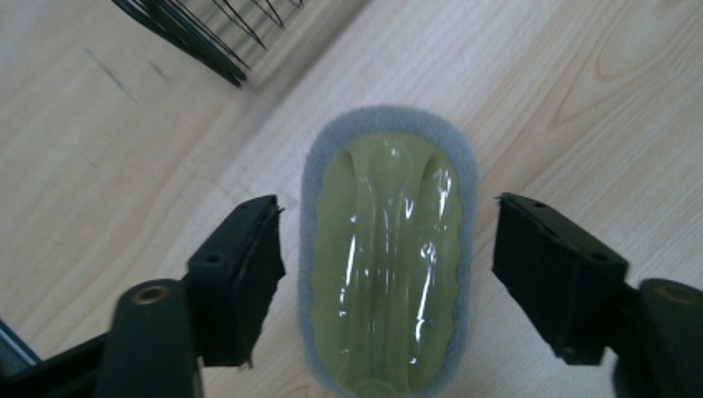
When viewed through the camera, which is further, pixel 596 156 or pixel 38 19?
pixel 38 19

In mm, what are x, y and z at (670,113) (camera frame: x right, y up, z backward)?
(152, 41, -170)

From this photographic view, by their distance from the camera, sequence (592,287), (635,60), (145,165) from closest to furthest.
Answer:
(592,287)
(635,60)
(145,165)

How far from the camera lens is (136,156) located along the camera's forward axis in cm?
20.2

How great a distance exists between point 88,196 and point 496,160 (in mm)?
226

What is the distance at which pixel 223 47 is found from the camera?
0.191 meters

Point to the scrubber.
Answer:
[387,262]

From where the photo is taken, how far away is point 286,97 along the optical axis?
0.631 feet

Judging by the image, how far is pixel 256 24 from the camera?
0.627 feet

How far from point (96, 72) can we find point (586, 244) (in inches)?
9.68

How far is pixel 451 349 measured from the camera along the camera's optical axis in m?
0.185

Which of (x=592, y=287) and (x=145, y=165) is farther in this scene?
(x=145, y=165)

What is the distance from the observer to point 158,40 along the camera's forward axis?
0.652 ft

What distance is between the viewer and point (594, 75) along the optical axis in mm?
174

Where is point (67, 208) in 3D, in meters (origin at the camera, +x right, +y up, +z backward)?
(-0.165, -0.005, -0.207)

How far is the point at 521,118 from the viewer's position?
179 millimetres

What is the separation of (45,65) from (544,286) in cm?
27.0

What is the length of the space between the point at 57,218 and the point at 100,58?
0.095 metres
